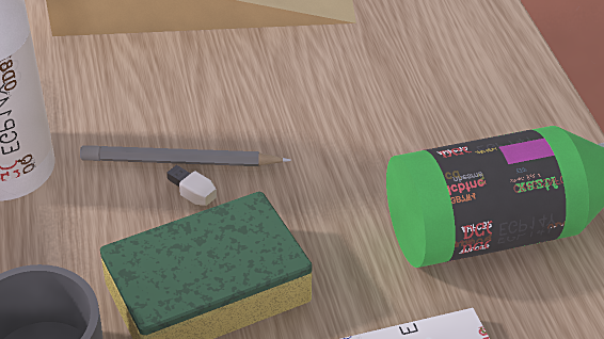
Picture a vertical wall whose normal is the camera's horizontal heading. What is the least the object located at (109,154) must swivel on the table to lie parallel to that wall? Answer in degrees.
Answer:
Approximately 3°.
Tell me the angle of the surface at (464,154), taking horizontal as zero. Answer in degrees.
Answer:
Approximately 10°.
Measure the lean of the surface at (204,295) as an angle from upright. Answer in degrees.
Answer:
Approximately 90°.
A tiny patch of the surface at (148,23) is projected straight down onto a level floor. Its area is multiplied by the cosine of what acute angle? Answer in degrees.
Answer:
Approximately 90°.
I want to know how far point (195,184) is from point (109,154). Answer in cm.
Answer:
Approximately 5.8 centimeters.
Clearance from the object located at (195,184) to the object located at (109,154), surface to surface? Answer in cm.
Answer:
Approximately 0.7 centimeters.
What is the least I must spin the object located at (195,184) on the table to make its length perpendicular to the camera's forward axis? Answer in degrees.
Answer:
Approximately 39°.
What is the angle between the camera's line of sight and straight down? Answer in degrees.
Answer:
Approximately 46°.
